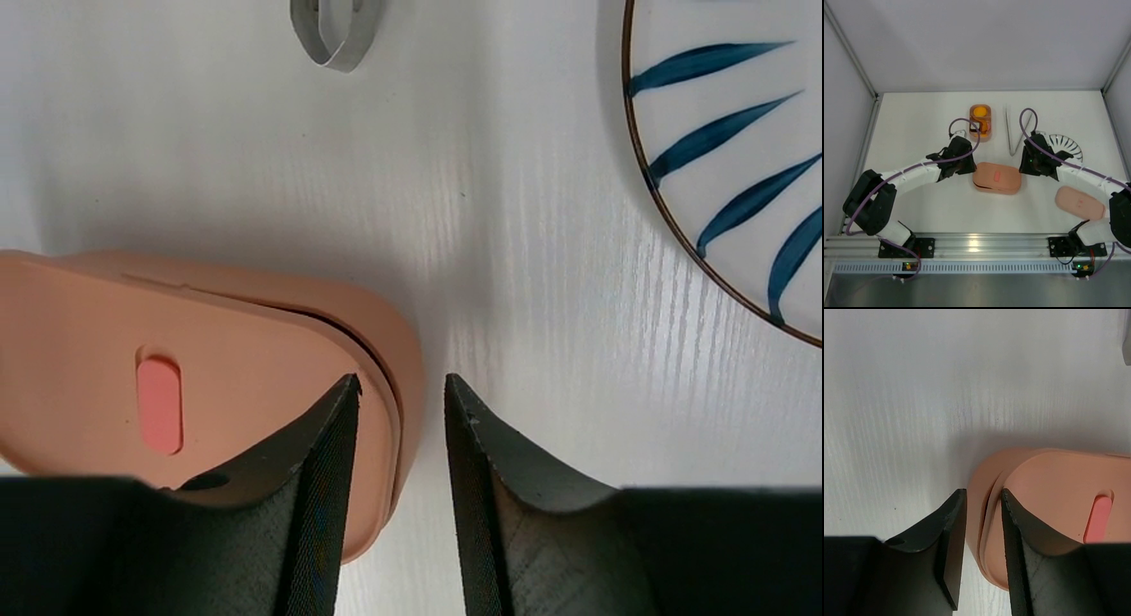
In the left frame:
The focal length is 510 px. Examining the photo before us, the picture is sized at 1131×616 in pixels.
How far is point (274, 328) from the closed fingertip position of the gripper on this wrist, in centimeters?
4.5

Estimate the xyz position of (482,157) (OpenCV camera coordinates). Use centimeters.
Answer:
(2.6, -5.6, 18.1)

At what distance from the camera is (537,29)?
0.164 metres

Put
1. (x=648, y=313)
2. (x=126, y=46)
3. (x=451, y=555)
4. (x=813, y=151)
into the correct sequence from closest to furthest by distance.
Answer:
(x=813, y=151) < (x=648, y=313) < (x=126, y=46) < (x=451, y=555)

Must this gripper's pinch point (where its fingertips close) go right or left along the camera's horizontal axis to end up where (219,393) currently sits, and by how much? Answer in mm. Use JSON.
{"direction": "left", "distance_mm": 66}

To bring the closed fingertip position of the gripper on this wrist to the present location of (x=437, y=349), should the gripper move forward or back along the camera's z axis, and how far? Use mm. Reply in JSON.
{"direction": "forward", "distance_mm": 58}

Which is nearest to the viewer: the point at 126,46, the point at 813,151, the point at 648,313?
the point at 813,151

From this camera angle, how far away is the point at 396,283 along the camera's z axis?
0.203 metres

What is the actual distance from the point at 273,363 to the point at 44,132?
165 mm

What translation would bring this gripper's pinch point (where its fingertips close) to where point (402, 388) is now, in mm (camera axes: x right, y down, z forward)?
(0, 6, 21)

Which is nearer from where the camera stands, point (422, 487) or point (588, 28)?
point (588, 28)

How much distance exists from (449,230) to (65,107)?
17.9 cm

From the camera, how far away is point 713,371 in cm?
18.1

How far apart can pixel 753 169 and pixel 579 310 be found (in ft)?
0.230

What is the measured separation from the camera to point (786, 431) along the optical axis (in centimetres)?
18.0

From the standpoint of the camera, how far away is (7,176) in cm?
23.9

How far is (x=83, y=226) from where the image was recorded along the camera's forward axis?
236mm

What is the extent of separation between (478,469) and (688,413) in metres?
0.141

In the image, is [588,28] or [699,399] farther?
[699,399]

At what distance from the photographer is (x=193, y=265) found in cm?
21.0

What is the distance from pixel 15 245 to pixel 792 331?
1.093 ft

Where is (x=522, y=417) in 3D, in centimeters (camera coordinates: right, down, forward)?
(4.6, 4.3, 20.6)

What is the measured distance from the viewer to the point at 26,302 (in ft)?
0.618

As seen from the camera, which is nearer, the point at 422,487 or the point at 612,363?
the point at 612,363

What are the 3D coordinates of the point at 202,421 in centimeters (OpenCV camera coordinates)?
(-7.8, 4.1, 18.8)

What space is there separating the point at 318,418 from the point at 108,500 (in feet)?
0.238

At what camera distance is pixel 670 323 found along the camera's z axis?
180mm
